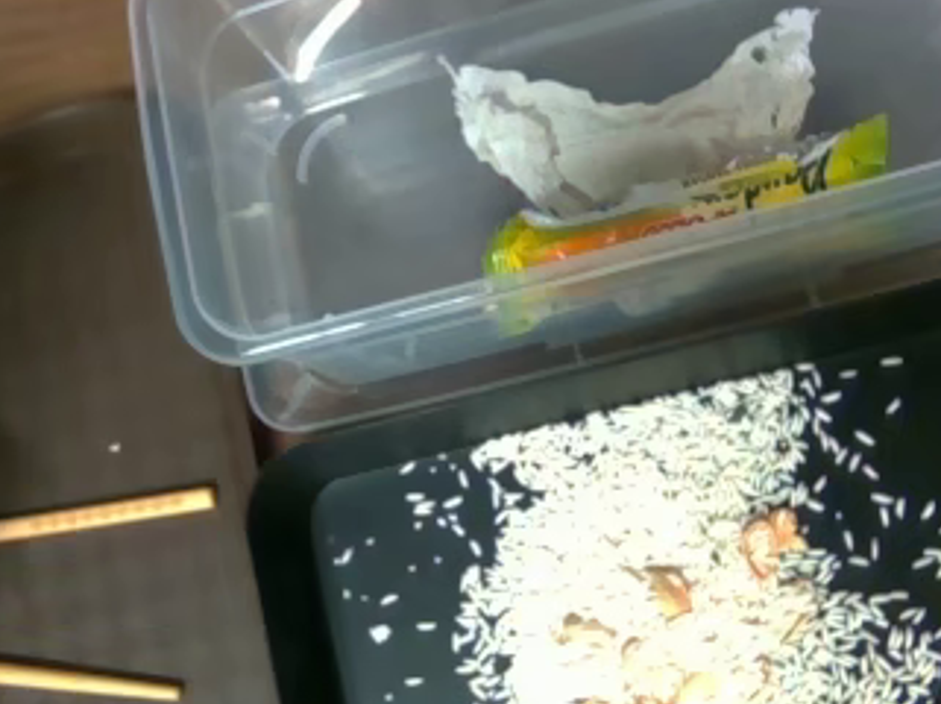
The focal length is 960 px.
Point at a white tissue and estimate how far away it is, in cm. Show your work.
Position in the image: (573, 148)
Opposite edges: (472, 149), (812, 90)
Apparent span = √((812 - 472)² + (149 - 90)²) = 345 px
Physical span ≈ 11.8 cm
Distance from the camera = focal length · physical span / apparent span = 960 · 11.8 / 345 = 32.8 cm
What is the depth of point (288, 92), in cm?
36.3
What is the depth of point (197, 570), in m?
0.352
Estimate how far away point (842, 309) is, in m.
0.313
